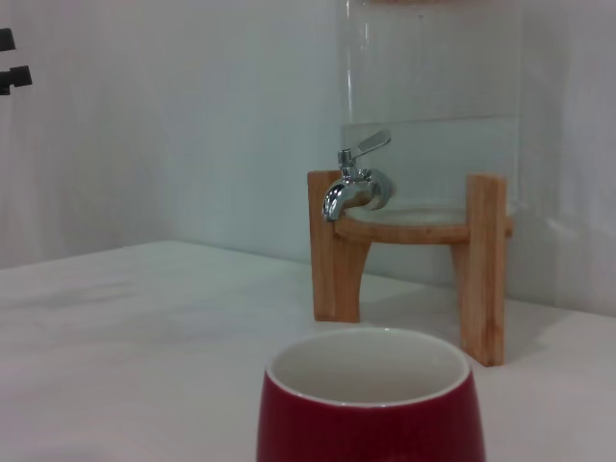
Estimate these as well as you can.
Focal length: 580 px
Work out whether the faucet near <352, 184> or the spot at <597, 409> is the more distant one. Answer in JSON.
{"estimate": "faucet near <352, 184>"}

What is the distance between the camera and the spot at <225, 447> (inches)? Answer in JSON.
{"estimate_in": 13.9}

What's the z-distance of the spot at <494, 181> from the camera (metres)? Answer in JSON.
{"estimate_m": 0.414}

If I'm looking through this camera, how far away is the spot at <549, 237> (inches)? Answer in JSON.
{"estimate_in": 22.6}

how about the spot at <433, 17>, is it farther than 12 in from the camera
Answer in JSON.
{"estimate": true}

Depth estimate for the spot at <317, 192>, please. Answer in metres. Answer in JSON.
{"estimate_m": 0.540}

